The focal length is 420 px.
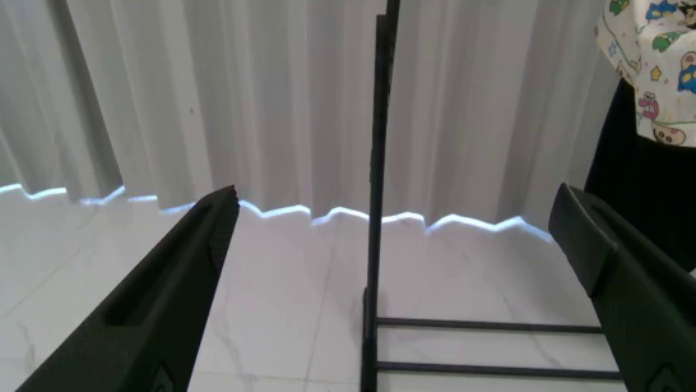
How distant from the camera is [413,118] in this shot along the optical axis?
138.5 centimetres

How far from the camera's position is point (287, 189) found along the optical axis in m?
1.525

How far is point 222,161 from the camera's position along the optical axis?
1.479m

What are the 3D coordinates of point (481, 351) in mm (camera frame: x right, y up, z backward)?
(327, -383, -990)

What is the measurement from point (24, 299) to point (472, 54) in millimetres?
1450

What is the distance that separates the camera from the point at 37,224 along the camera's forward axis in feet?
4.659

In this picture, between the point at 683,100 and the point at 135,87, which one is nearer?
the point at 683,100

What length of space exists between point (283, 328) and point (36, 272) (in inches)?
30.22

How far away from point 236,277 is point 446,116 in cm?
83.7

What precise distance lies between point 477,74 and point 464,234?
0.536 metres

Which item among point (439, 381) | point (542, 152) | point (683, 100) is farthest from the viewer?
point (542, 152)

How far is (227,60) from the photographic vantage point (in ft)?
4.381

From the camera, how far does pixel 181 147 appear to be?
1.477m

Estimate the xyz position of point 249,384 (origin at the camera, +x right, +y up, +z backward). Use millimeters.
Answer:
(-218, -417, -902)

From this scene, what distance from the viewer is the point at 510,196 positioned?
1484mm

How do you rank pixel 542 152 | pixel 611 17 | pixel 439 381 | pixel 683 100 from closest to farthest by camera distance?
pixel 683 100
pixel 611 17
pixel 439 381
pixel 542 152

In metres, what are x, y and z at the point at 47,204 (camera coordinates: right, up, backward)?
(-1.094, -0.034, -1.525)

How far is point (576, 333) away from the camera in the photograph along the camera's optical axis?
3.431ft

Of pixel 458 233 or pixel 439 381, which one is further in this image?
pixel 458 233

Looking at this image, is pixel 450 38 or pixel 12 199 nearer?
pixel 450 38

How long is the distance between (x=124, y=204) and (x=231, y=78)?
0.630 m

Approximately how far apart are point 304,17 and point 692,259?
44.68 inches

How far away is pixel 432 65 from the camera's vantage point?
1.301 m
